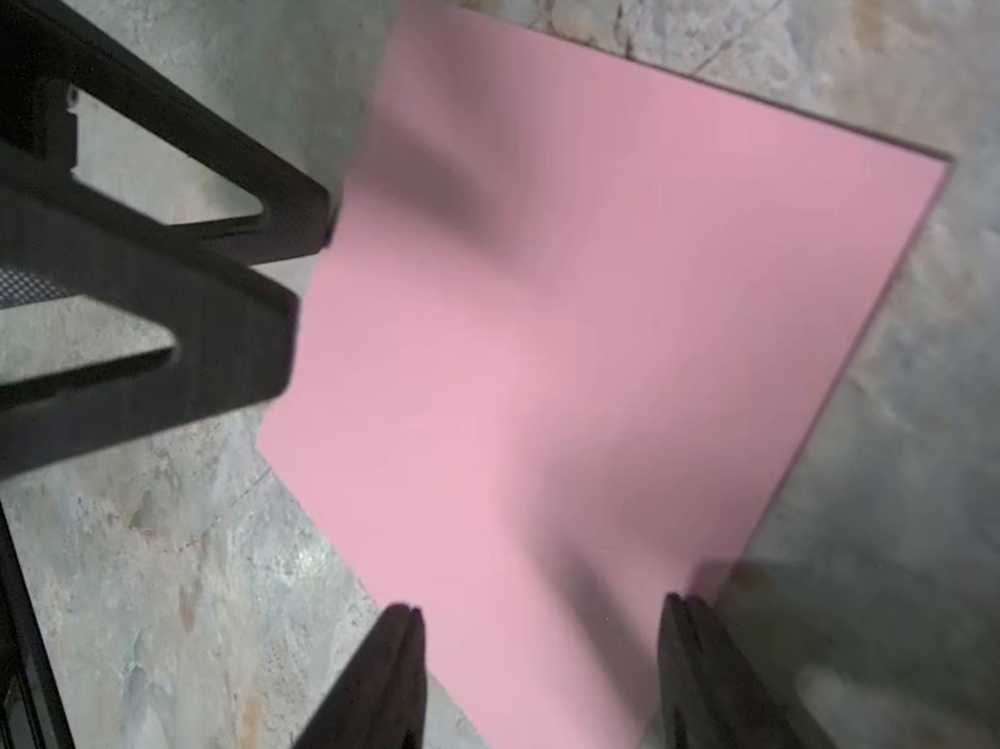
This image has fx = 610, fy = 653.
Prompt: How far to the left or right of where the gripper is pointing is the pink paper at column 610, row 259? Use a full sentence.
Response: The lateral move that lines the hand up with the pink paper is 0.5 in right.

Prompt: tcp to the pink paper along the approach axis, how far
Use a full sentence.
Response: Looking down the gripper's axis, the fingertips are behind the pink paper by 1.4 in.

